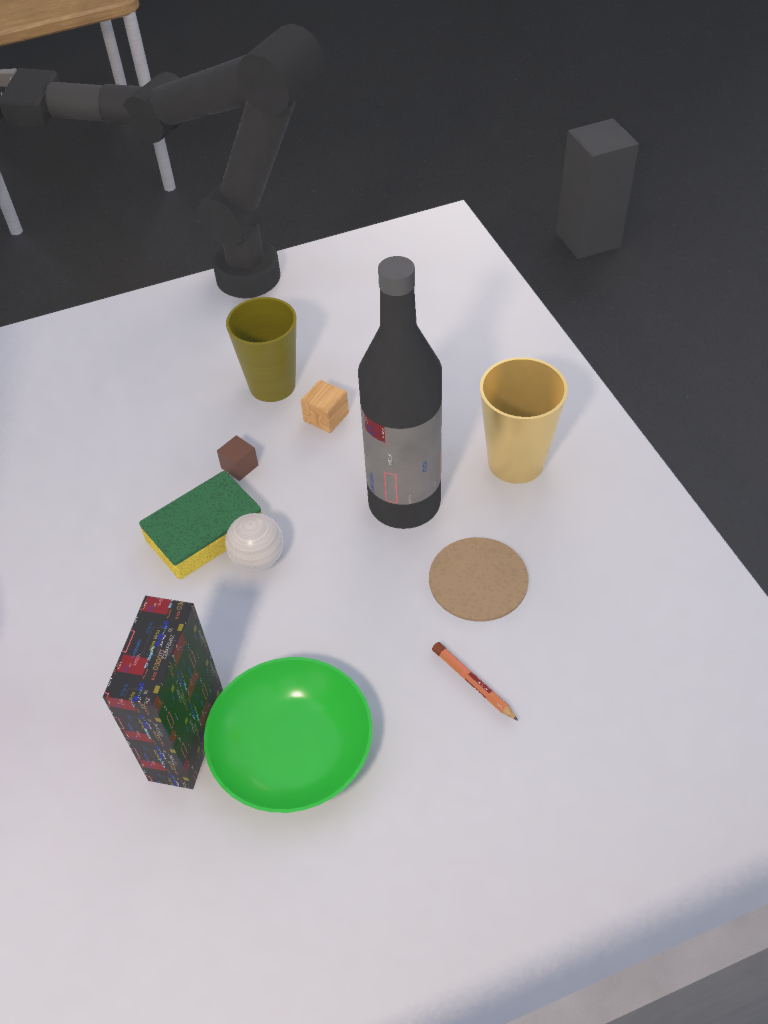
I need to know if the coaster seen at 478,579 is closer than 200 cm to the camera. Write 1 for yes and 0 for no.
1
I need to know if the bottle seen at 401,407 is closer than 200 cm to the camera. Write 1 for yes and 0 for no.
1
I need to know if the box seen at 165,691 is closer than 190 cm to the camera. Write 1 for yes and 0 for no.
1
I need to know if the spot at pixel 156,54 is closer than 190 cm to the camera. Write 1 for yes and 0 for no.
0
